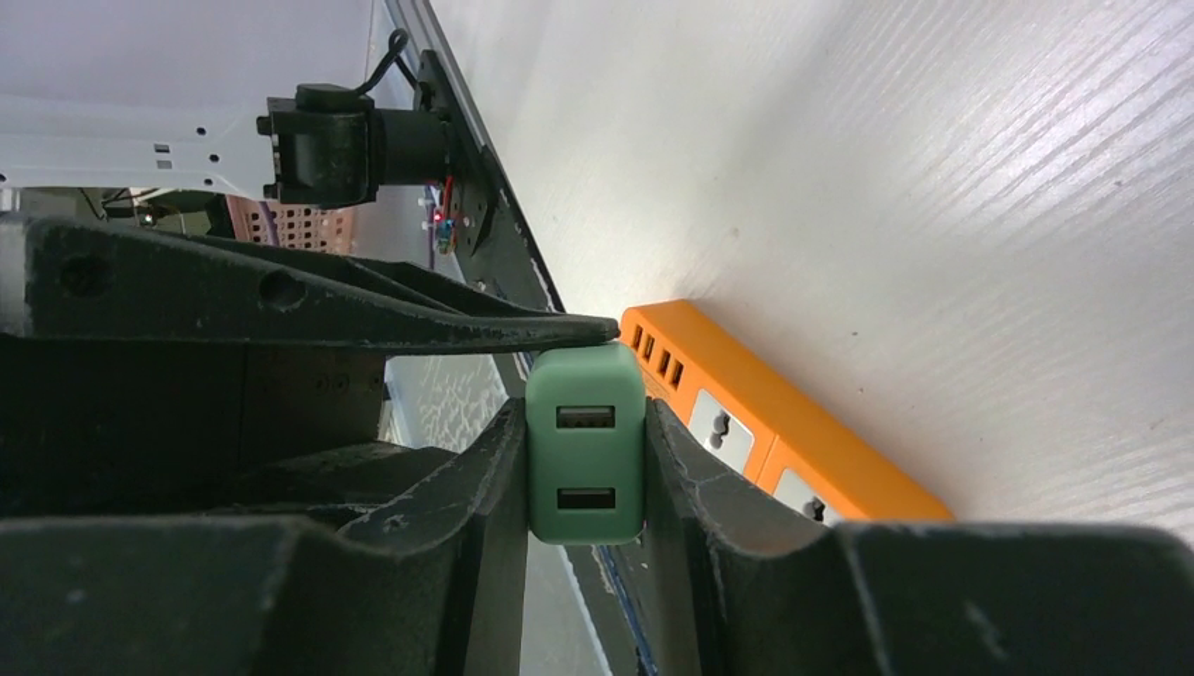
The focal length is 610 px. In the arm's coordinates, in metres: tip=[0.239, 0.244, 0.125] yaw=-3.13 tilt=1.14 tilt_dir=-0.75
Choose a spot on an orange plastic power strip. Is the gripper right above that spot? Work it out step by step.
Orange plastic power strip: at (761, 426)
Spot straight below the gripper: (876, 349)
Error right in the picture ≈ -0.023 m
Error up in the picture ≈ -0.030 m
Picture right, in the arm's axes = (cos(yaw), sin(yaw)) = (cos(-3.13), sin(-3.13)) = (-1.000, -0.012)
Picture up, in the arm's axes = (-sin(yaw), cos(yaw)) = (0.012, -1.000)
Move = error right · picture right + error up · picture up = -0.023 · (-1.000, -0.012) + (-0.030) · (0.012, -1.000) = (0.023, 0.030) m
Target = tip + move = (0.239, 0.244) + (0.023, 0.030) = (0.262, 0.274) m
Length of the move = √(0.023² + 0.030²) = 0.038 m
Lined up (within 0.02 m)? 0.038 ≥ 0.02, so no
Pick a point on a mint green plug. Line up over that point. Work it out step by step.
Mint green plug: at (586, 393)
Spot straight below the gripper: (876, 349)
Error right in the picture ≈ 0.018 m (measured in the arm's xy plane; from this camera angle, the point appears left of the landing spot)
Error up in the picture ≈ 0.010 m (measured in the arm's xy plane; from this camera angle, the point appears below the landing spot)
Picture right, in the arm's axes = (cos(yaw), sin(yaw)) = (cos(-3.13), sin(-3.13)) = (-1.000, -0.012)
Picture up, in the arm's axes = (-sin(yaw), cos(yaw)) = (0.012, -1.000)
Move = error right · picture right + error up · picture up = 0.018 · (-1.000, -0.012) + 0.010 · (0.012, -1.000) = (-0.018, -0.010) m
Target = tip + move = (0.239, 0.244) + (-0.018, -0.010) = (0.221, 0.234) m
Length of the move = √((-0.018)² + (-0.010)²) = 0.021 m
Lined up to begin with (within 0.02 m)? 0.021 ≥ 0.02, so no
